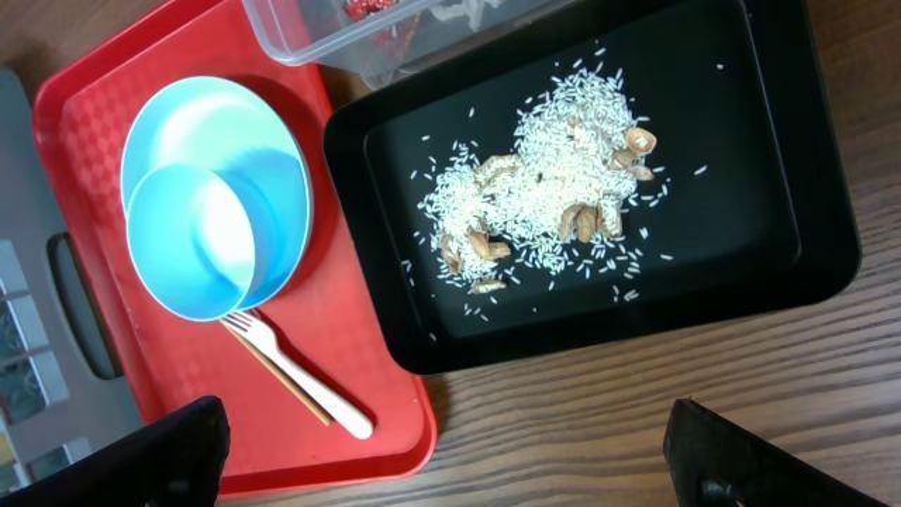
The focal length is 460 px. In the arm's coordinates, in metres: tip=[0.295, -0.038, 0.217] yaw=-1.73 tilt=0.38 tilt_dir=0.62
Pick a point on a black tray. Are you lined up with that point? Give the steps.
Black tray: at (752, 223)
Spot straight below the gripper: (538, 253)
Gap right in the image ≈ 0.125 m
Gap up in the image ≈ 0.024 m
Image right, in the arm's axes = (cos(yaw), sin(yaw)) = (cos(-1.73), sin(-1.73)) = (-0.159, -0.987)
Image up, in the arm's axes = (-sin(yaw), cos(yaw)) = (0.987, -0.159)
Move = gap right · image right + gap up · image up = 0.125 · (-0.159, -0.987) + 0.024 · (0.987, -0.159) = (0.004, -0.127) m
Goal = tip + move = (0.295, -0.038) + (0.004, -0.127) = (0.299, -0.165) m
Distance to move = √(0.004² + (-0.127)²) = 0.127 m
Lined up (within 0.02 m)? 0.127 ≥ 0.02, so no
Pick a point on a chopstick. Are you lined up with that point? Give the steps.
Chopstick: at (276, 372)
Spot straight below the gripper: (538, 253)
Gap right in the image ≈ -0.215 m
Gap up in the image ≈ -0.114 m
Image right, in the arm's axes = (cos(yaw), sin(yaw)) = (cos(-1.73), sin(-1.73)) = (-0.159, -0.987)
Image up, in the arm's axes = (-sin(yaw), cos(yaw)) = (0.987, -0.159)
Move = gap right · image right + gap up · image up = -0.215 · (-0.159, -0.987) + (-0.114) · (0.987, -0.159) = (-0.078, 0.230) m
Goal = tip + move = (0.295, -0.038) + (-0.078, 0.230) = (0.217, 0.192) m
Distance to move = √((-0.078)² + 0.230²) = 0.243 m
Lined up (within 0.02 m)? 0.243 ≥ 0.02, so no
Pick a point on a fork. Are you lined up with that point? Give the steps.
Fork: at (242, 323)
Spot straight below the gripper: (538, 253)
Gap right in the image ≈ -0.245 m
Gap up in the image ≈ -0.074 m
Image right, in the arm's axes = (cos(yaw), sin(yaw)) = (cos(-1.73), sin(-1.73)) = (-0.159, -0.987)
Image up, in the arm's axes = (-sin(yaw), cos(yaw)) = (0.987, -0.159)
Move = gap right · image right + gap up · image up = -0.245 · (-0.159, -0.987) + (-0.074) · (0.987, -0.159) = (-0.034, 0.254) m
Goal = tip + move = (0.295, -0.038) + (-0.034, 0.254) = (0.261, 0.216) m
Distance to move = √((-0.034)² + 0.254²) = 0.256 m
Lined up (within 0.02 m)? 0.256 ≥ 0.02, so no
